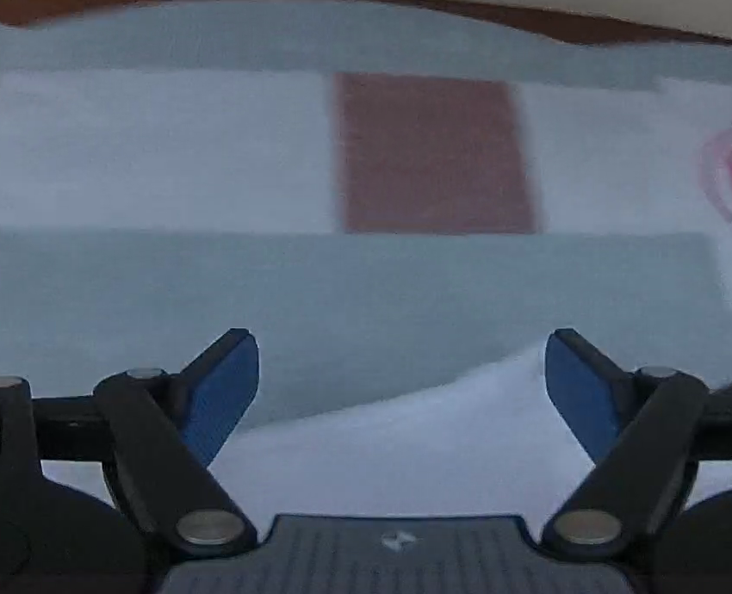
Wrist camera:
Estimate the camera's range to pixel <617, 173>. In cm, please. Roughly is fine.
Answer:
22 centimetres
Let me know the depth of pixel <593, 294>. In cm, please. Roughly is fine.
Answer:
20 centimetres
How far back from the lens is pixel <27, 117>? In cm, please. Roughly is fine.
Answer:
19 centimetres
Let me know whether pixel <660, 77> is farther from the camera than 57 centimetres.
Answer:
nope
